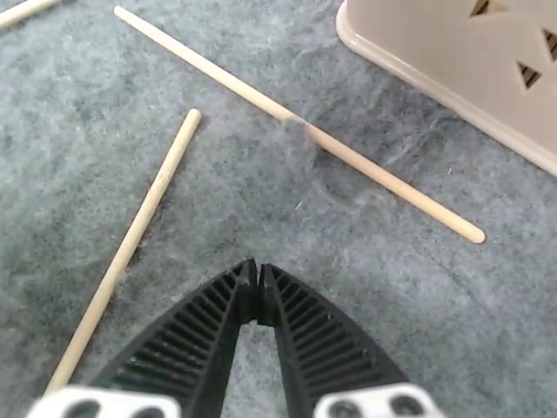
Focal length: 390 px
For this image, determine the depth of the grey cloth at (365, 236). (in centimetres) About 15.6 cm
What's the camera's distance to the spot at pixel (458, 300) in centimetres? About 14.8 cm
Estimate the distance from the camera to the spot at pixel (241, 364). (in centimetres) About 14.6 cm
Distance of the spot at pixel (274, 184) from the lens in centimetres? About 16.5 cm
